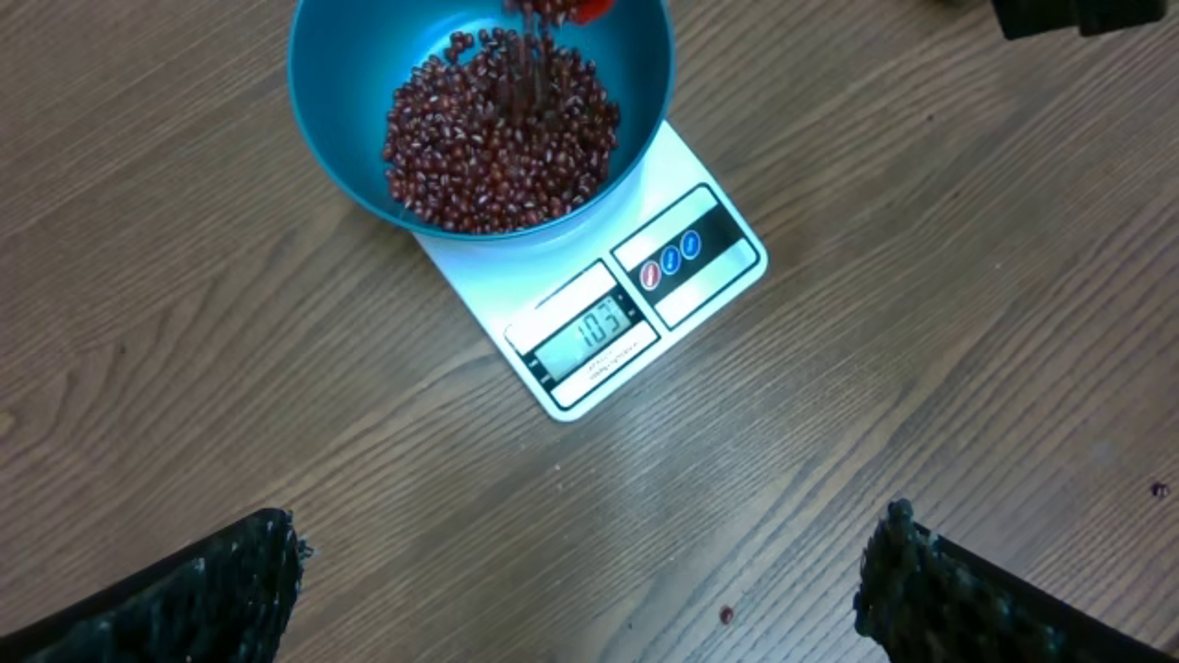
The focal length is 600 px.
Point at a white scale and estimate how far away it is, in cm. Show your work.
Location: (586, 293)
Endpoints: (489, 333), (708, 171)
Apparent span = √((708 - 489)² + (333 - 171)²) = 272 px
True span ≈ 15.3 cm
Distance = focal length · true span / apparent span = 600 · 15.3 / 272 = 33.8 cm
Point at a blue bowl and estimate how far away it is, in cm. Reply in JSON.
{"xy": [361, 39], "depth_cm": 29.6}
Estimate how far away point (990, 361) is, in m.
0.350
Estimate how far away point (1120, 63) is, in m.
0.377
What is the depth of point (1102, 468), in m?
0.343
